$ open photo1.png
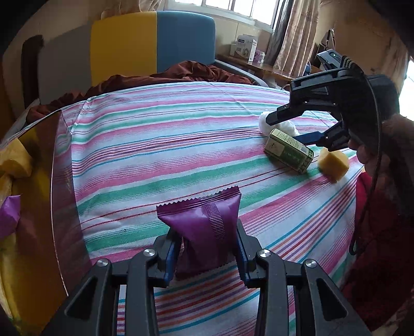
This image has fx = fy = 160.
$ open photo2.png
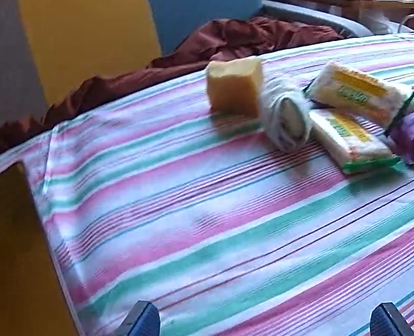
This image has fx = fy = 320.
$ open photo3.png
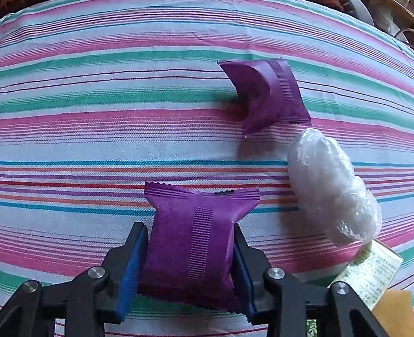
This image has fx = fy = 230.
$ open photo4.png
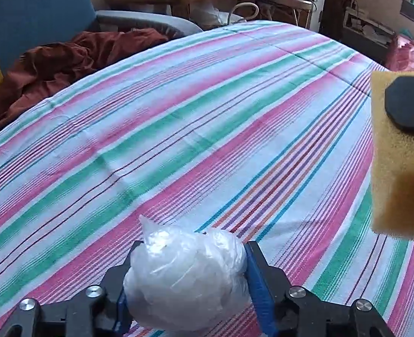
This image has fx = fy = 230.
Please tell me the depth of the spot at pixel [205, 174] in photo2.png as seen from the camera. 285 millimetres.
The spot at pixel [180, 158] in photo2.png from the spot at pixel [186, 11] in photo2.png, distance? 785 millimetres.
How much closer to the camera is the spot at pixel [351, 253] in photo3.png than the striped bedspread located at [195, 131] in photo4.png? 69 millimetres.
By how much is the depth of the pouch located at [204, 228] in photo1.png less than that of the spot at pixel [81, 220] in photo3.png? 22 millimetres.
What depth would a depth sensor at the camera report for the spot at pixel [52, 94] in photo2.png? 887 millimetres.
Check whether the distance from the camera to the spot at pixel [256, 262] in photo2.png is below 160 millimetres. No.
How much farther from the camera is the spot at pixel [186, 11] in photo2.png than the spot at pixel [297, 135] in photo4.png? 727 millimetres.
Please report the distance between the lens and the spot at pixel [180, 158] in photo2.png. 313 millimetres.
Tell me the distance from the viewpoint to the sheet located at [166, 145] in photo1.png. 199 millimetres.
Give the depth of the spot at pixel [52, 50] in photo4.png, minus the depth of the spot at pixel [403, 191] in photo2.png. 124 millimetres.
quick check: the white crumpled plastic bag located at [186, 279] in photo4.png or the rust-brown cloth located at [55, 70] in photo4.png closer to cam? The white crumpled plastic bag.
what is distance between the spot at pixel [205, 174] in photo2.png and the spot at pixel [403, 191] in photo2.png 170 millimetres.
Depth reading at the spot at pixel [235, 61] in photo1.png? 879 millimetres.
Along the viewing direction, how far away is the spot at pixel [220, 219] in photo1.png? 97 millimetres.
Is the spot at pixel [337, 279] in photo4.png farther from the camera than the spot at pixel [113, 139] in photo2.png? No.
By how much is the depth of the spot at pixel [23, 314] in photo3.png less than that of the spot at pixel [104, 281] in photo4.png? 35 millimetres.
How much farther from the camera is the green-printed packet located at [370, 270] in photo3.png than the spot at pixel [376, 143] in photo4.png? 29 millimetres.
